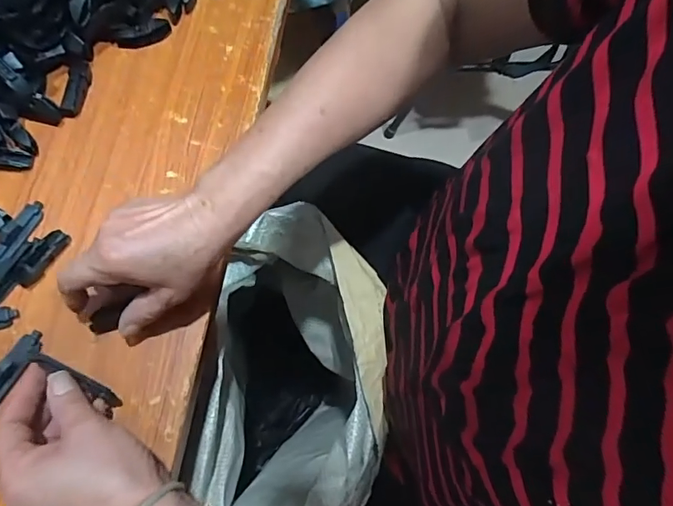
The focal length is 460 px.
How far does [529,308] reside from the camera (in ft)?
0.85

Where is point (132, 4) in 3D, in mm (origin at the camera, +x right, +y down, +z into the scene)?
(-192, -231, 433)

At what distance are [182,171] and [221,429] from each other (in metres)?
0.28

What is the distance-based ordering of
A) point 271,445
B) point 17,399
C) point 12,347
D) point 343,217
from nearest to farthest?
point 17,399
point 12,347
point 343,217
point 271,445

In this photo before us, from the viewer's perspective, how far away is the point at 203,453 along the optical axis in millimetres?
426

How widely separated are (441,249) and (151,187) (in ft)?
0.86

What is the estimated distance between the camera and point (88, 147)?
414 mm

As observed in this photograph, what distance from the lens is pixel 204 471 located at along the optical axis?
42.2 centimetres

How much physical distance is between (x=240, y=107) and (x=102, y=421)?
0.30 meters

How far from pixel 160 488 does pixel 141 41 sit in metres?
0.40

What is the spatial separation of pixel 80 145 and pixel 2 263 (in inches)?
4.88

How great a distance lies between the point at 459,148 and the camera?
3.657 feet

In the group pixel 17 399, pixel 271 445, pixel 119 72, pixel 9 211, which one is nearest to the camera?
pixel 17 399

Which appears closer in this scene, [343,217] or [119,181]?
[119,181]

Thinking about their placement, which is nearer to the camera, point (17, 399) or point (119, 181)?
point (17, 399)

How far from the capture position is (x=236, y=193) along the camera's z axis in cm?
32.5

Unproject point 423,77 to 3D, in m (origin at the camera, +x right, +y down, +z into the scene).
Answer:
(0.060, -0.123, 0.340)

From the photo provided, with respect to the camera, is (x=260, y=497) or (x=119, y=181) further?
(x=260, y=497)

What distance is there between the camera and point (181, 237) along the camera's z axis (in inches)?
12.53

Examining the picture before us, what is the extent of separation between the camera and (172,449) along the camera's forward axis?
13.64 inches

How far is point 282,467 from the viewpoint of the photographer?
0.54 metres

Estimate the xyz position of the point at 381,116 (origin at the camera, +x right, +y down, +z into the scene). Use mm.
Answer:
(31, -98, 346)

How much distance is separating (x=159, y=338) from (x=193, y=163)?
163 millimetres
